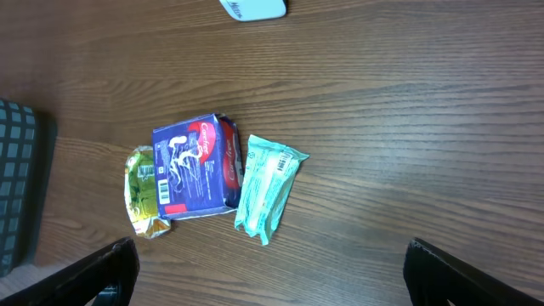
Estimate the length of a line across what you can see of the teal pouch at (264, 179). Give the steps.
True size ≈ 11.5 cm
Endpoints: (244, 225), (280, 144)
Size in the image = sqrt((280 - 244)^2 + (225 - 144)^2) = 89 px
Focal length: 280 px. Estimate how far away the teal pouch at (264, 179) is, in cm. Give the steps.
Depth = focal length * true size / size in the image = 280 * 11.5 / 89 = 36.2 cm
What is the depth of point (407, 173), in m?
0.312
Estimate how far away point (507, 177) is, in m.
0.275
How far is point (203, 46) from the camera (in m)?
0.445
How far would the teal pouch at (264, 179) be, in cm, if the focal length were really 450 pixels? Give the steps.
Depth = focal length * true size / size in the image = 450 * 11.5 / 89 = 58.1 cm
